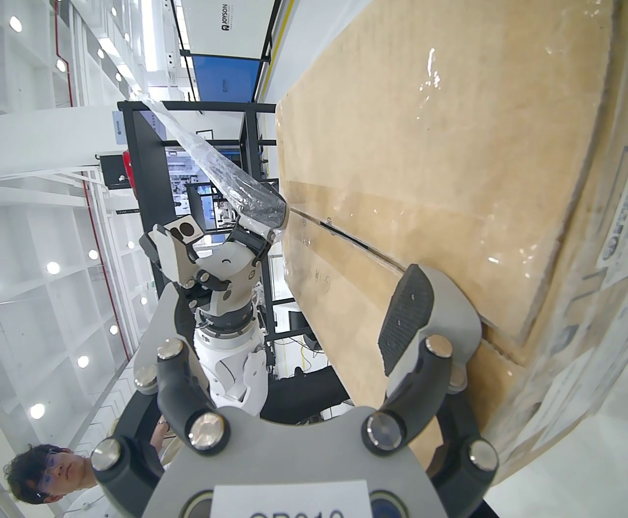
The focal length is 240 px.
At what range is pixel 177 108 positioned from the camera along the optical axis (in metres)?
0.632

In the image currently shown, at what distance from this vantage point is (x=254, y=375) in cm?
32.3

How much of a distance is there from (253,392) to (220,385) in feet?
0.164

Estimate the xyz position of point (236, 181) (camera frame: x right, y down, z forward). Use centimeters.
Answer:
(-7.5, -8.2, 25.2)

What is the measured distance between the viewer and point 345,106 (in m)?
0.141

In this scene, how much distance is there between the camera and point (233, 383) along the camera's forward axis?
30.9cm

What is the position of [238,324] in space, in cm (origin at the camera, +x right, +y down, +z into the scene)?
(-7.8, 7.7, 27.4)

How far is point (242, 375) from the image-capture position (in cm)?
31.4

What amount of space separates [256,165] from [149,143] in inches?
14.19

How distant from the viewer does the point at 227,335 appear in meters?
0.274

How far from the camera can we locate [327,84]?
15.7cm

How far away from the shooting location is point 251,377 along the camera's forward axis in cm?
32.0

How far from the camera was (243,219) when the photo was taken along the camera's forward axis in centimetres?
25.1

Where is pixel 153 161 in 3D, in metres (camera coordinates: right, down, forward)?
(-0.507, -0.322, 0.766)

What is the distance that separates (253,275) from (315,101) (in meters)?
0.176

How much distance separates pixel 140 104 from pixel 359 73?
0.744 m
